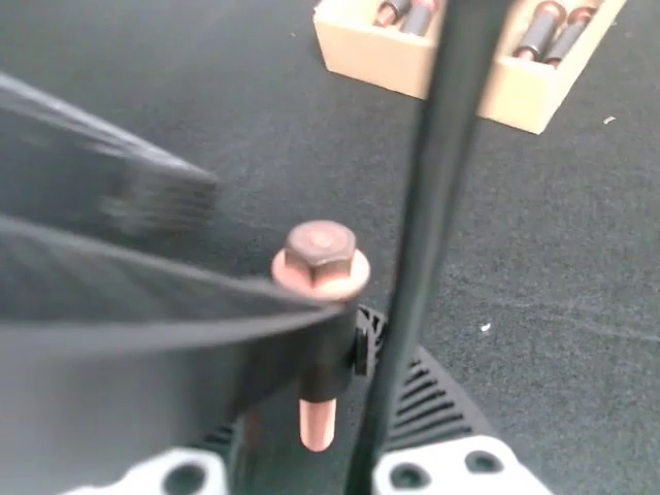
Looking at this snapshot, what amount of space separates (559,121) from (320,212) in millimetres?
146

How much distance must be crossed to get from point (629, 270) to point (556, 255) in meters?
0.03

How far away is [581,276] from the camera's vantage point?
214 mm

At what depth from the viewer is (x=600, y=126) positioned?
0.26 metres

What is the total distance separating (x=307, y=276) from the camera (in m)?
0.09

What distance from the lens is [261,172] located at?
28.6 cm

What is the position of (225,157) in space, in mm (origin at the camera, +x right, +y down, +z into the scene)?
(-76, -58, 299)

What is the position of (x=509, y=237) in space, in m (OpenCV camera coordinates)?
(0.083, -0.005, 0.232)

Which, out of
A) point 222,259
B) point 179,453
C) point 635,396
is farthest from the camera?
point 222,259

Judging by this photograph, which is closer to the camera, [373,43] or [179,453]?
[179,453]

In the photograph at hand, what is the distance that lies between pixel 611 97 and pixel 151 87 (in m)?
0.32

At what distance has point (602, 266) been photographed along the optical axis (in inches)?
8.45

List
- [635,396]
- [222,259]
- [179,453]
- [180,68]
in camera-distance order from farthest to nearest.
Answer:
[180,68] > [222,259] > [635,396] > [179,453]

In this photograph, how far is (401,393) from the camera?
0.09 meters

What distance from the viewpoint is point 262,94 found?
0.33 meters

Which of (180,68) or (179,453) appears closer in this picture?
(179,453)

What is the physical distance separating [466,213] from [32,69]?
39.5 cm

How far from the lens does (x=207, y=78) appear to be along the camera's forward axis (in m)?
0.35

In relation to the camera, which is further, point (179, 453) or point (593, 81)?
point (593, 81)

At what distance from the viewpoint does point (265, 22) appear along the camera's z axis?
38.1 cm

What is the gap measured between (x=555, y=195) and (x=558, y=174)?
0.047 feet

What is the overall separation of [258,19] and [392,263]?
26.9cm

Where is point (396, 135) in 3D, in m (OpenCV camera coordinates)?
(0.031, -0.067, 0.279)
